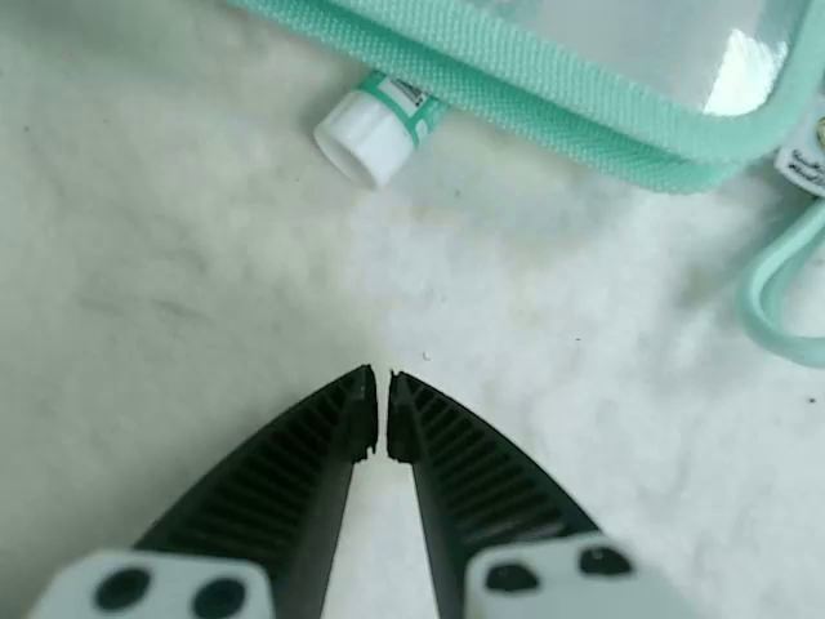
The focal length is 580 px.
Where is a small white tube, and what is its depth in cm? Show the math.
Position in the image: (375, 124)
Edges: (343, 97), (412, 154)
Size in pixels = sqrt((412 - 343)^2 + (154 - 97)^2) = 89 px
Real size ≈ 2.0 cm
Depth = focal length * real size / size in pixels = 580 * 2.0 / 89 = 13.0 cm
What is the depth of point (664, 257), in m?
0.156
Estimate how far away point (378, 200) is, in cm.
14.9
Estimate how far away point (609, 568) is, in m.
0.075
